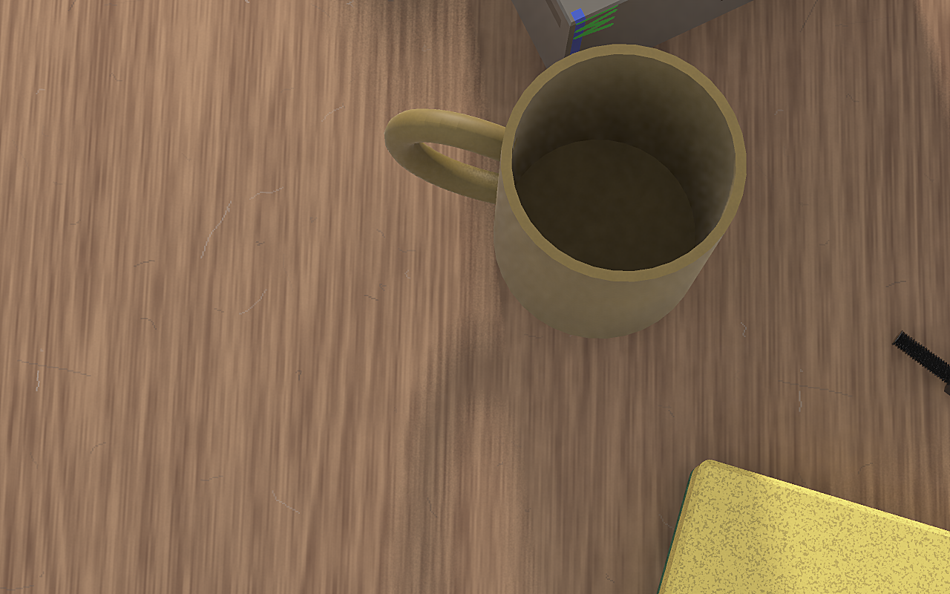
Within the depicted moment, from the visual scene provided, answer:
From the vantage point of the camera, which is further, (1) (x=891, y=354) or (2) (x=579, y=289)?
(1) (x=891, y=354)

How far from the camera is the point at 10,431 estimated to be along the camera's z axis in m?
0.58

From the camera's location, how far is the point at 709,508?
0.56m

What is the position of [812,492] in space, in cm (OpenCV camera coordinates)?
(10.3, 6.0, 55.8)

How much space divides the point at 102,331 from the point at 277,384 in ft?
0.19

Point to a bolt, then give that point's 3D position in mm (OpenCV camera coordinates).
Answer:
(924, 357), at (144, 19, 584)

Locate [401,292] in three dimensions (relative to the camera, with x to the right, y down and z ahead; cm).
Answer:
(-2.4, -0.1, 59.3)

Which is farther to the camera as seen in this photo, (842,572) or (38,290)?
(38,290)

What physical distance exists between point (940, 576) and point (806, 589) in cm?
4.1

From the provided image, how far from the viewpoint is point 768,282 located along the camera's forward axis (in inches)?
23.42

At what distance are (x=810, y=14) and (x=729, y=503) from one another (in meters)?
0.17

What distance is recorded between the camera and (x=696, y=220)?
59.0cm

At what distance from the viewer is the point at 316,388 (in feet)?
1.92

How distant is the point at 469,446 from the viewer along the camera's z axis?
0.58 m

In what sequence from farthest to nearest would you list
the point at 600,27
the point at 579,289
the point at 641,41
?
the point at 641,41
the point at 600,27
the point at 579,289

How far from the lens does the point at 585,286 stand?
517mm

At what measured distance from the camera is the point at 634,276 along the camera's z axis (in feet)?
1.65

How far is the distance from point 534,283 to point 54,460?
0.539 ft
